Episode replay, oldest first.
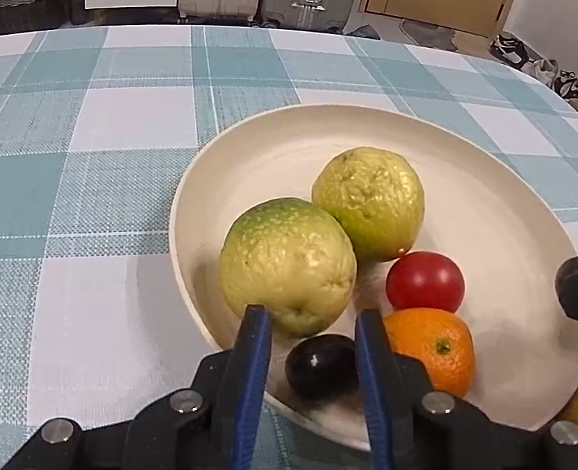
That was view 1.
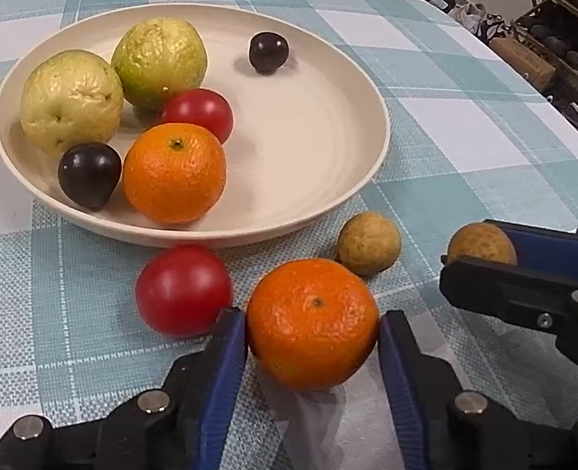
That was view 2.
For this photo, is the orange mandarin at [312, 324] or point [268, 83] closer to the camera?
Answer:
orange mandarin at [312, 324]
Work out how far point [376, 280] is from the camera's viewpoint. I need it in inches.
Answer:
8
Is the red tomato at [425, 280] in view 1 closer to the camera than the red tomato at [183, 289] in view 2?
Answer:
no
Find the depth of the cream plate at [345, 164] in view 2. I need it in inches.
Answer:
9
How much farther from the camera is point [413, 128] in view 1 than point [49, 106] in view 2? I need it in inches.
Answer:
5
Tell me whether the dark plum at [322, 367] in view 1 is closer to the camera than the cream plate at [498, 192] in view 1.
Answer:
yes
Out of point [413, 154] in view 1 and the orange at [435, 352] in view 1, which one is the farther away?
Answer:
point [413, 154] in view 1
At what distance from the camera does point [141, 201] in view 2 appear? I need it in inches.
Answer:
7
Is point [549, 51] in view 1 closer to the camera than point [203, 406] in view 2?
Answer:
no
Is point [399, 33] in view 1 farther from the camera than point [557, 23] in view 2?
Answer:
yes
